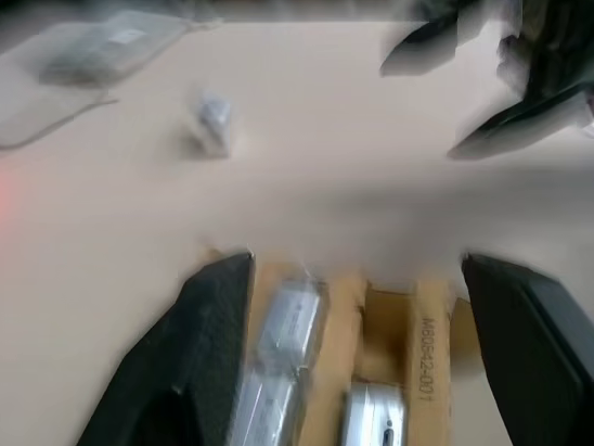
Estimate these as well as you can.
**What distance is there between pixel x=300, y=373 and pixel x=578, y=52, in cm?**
18.5 centimeters

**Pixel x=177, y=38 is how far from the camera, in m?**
0.573 meters

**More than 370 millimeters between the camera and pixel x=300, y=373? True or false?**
False

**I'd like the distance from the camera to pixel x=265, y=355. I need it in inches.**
7.2 inches

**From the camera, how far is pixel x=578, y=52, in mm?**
185 millimeters

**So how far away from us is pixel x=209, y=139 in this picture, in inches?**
15.3 inches

